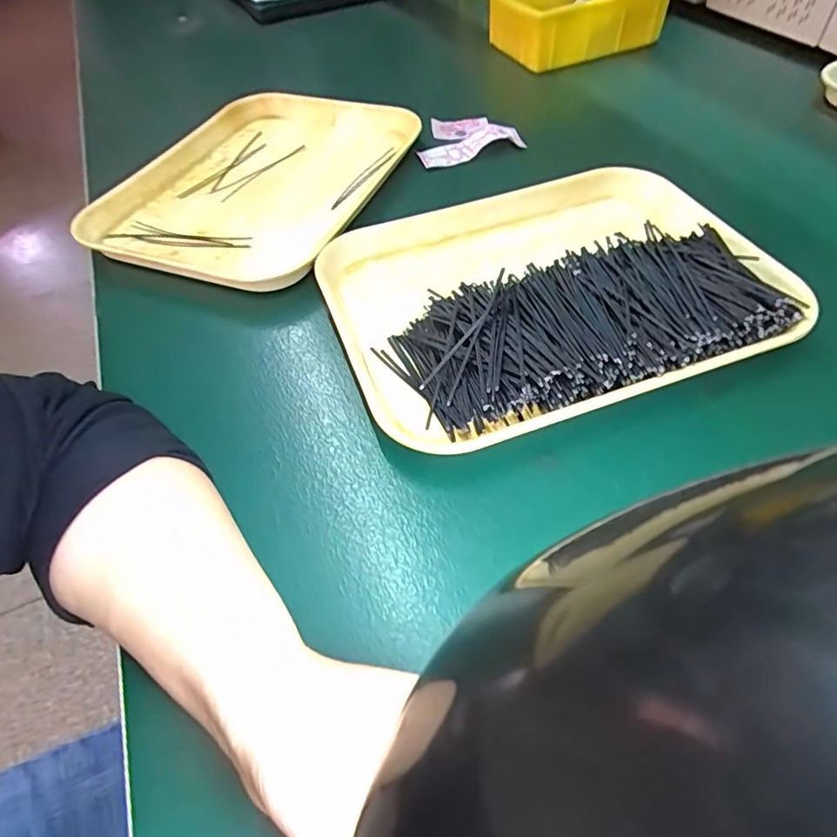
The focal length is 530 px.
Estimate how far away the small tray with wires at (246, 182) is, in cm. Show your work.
Edge pixels: (72, 235), (420, 121)
True size ≈ 35.6 cm
Size in pixels = √((420 − 72)² + (235 − 121)²) = 366 px
Depth = focal length × true size / size in pixels = 530 × 35.6 / 366 = 51.6 cm
